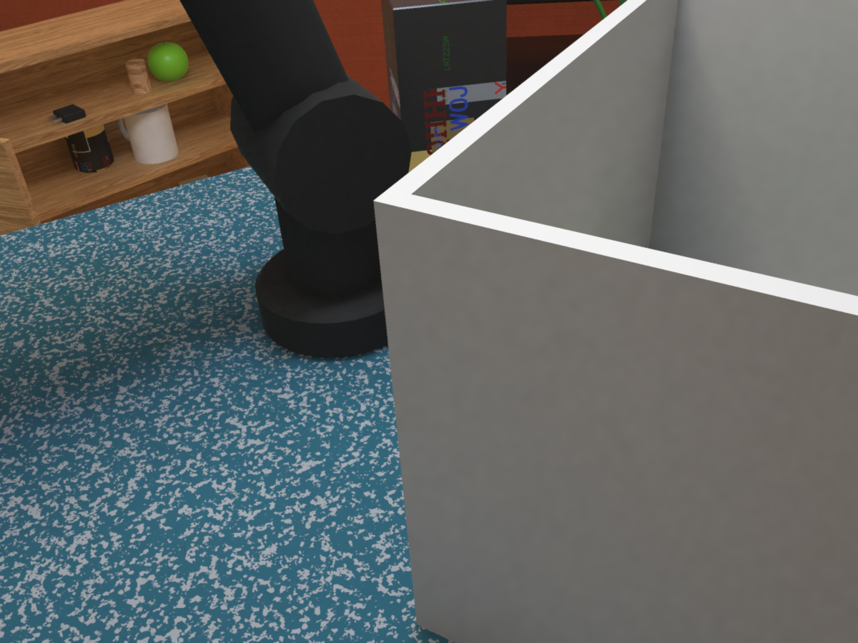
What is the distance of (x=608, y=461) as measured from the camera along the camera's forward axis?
27.0 cm

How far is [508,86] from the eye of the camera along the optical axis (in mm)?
1857

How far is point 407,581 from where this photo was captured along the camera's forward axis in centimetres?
40.9

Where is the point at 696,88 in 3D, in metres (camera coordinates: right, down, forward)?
(0.154, -0.134, 0.486)

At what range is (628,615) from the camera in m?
0.31

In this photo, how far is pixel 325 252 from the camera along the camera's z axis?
53.0cm

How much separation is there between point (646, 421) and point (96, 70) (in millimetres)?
1716

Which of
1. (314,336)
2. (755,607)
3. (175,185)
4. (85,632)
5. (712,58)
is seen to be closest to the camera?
(755,607)

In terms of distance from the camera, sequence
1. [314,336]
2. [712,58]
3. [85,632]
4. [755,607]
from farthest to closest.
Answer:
[314,336] → [712,58] → [85,632] → [755,607]

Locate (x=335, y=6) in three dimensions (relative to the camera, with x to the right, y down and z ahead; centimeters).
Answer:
(-30.4, -102.9, 274.9)

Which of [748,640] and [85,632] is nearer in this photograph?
[748,640]

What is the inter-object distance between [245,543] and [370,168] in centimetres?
22.1

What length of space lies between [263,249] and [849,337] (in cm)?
52.6

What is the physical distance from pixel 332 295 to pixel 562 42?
5.625 ft

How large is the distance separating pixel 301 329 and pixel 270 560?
0.16 metres

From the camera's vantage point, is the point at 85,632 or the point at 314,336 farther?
the point at 314,336

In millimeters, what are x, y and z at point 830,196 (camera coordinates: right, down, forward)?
(229, -71, 480)

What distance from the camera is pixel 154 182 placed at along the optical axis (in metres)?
1.90

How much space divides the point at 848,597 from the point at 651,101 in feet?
0.99

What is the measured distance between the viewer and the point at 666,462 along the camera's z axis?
257 millimetres

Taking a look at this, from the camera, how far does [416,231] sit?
259 millimetres

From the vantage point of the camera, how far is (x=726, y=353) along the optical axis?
0.23m

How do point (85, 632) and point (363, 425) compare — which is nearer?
point (85, 632)
